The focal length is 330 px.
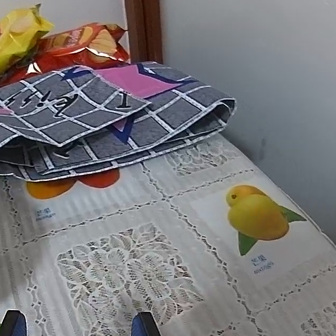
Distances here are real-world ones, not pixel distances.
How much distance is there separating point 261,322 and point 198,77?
466 millimetres

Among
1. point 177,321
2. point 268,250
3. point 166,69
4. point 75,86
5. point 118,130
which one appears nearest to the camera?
point 177,321

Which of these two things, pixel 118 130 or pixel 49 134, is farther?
pixel 118 130

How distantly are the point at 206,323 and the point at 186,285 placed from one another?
0.096ft

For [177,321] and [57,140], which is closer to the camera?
[177,321]

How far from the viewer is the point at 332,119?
346mm

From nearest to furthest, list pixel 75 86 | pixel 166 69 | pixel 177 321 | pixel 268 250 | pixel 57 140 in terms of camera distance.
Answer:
pixel 177 321, pixel 268 250, pixel 57 140, pixel 75 86, pixel 166 69

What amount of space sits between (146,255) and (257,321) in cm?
8.8

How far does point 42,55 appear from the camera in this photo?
42.9 centimetres

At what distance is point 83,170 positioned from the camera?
0.272m

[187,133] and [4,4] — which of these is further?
[4,4]

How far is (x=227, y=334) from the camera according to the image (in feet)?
0.568

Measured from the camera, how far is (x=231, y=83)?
19.59 inches

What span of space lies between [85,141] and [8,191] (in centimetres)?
8.5

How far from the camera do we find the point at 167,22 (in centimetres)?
59.0

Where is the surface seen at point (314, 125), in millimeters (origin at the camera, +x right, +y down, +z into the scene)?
(184, -59, 373)

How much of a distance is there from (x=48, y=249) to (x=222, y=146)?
202 millimetres

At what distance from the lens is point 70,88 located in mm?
355

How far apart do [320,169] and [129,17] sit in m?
0.458

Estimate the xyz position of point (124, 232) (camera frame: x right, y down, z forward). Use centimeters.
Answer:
(-3.2, 4.7, 23.2)

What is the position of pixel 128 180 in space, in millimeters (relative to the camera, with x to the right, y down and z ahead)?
(-34, 11, 283)

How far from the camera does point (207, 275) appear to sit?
20.4cm

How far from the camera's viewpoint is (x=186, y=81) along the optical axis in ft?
1.214
